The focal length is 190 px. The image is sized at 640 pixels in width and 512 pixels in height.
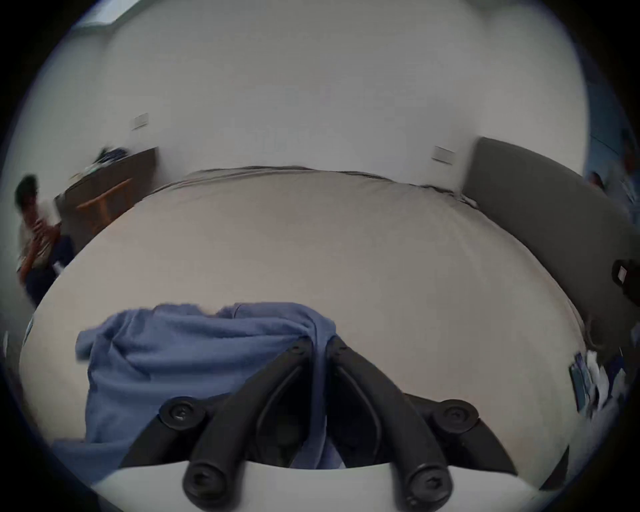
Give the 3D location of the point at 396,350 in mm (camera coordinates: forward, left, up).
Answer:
(223, -102, -126)

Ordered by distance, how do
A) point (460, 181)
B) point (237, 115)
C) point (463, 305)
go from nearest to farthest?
point (463, 305) → point (237, 115) → point (460, 181)

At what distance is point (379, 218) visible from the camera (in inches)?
21.87

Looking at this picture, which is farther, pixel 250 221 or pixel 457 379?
pixel 250 221

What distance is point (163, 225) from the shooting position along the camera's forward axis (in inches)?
17.33

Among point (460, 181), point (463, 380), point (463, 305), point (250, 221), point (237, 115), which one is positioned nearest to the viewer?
point (463, 380)

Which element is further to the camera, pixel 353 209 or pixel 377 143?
pixel 377 143

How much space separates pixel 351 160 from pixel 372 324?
1.07 meters

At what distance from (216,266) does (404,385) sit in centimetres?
36.0

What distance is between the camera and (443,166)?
1.05 metres

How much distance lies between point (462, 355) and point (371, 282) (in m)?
0.20

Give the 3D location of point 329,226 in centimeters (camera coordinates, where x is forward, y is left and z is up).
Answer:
(48.2, -2.4, 7.9)

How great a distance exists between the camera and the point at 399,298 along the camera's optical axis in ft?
0.98

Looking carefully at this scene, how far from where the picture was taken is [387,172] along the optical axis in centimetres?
110.4

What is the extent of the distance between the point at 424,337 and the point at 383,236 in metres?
0.28

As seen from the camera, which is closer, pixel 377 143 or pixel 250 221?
pixel 250 221

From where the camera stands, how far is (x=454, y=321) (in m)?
0.26

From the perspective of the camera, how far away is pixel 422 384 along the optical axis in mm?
181

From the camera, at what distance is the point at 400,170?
1.09 metres

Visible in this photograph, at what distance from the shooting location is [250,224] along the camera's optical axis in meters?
0.46

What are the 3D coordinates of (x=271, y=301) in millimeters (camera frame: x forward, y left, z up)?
(276, 74, -67)

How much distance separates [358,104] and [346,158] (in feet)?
1.13

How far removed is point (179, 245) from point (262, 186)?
44.6cm
